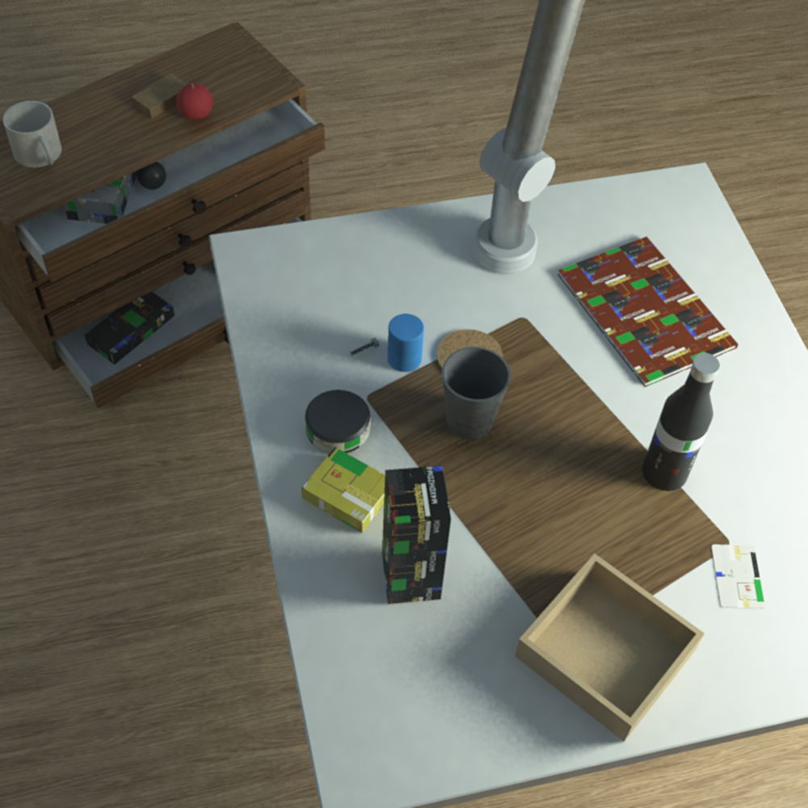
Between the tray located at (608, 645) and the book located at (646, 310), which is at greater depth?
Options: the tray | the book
the book
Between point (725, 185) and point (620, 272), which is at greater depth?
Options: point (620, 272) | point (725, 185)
point (725, 185)
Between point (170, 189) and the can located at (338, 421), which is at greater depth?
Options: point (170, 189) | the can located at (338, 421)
point (170, 189)
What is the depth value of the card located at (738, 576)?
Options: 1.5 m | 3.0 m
1.5 m
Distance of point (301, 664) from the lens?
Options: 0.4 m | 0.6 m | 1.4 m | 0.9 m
1.4 m
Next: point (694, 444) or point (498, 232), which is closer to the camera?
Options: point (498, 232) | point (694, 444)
point (694, 444)
